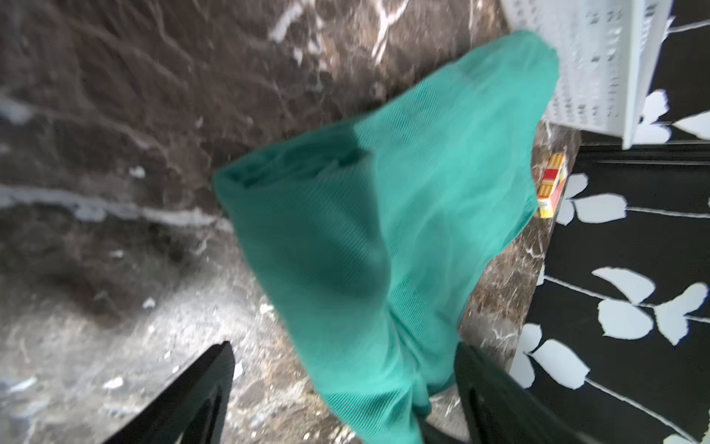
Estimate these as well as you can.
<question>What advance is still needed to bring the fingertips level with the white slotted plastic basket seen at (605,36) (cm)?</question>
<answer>18.7 centimeters</answer>
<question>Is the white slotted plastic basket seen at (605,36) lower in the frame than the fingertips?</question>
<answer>No</answer>
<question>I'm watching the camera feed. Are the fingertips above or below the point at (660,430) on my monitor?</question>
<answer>Above</answer>
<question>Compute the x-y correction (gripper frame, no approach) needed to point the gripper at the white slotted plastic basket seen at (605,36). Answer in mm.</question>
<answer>Right by 214 millimeters / up by 121 millimeters</answer>
